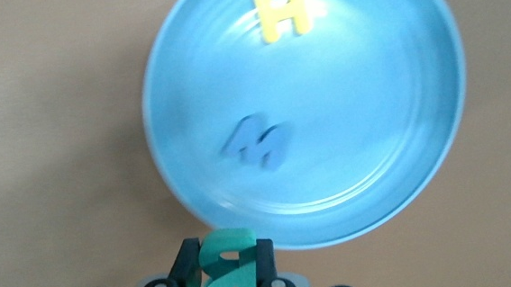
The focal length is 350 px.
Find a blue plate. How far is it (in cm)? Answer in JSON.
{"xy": [297, 128], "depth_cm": 23.7}
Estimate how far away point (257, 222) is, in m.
0.244
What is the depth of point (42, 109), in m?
0.223
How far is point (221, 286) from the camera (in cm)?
14.6
